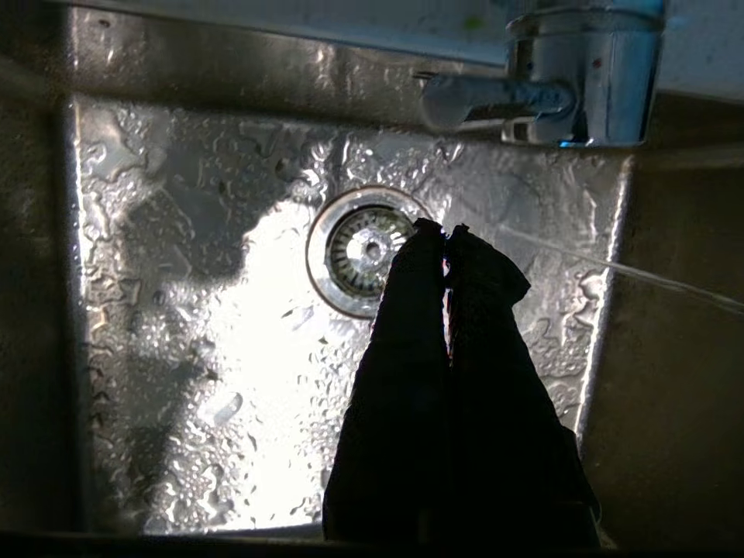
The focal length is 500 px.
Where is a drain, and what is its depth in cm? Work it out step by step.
Pixel: (363, 229)
Opposite edges: (327, 302), (386, 188)
Size in the image = sqrt((386 - 327)**2 + (302 - 188)**2) = 128 px
True size ~ 11.3 cm
Depth = focal length * true size / size in the image = 500 * 11.3 / 128 = 44.1 cm
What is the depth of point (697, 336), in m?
0.402
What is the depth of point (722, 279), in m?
0.380
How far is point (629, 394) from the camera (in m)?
0.473
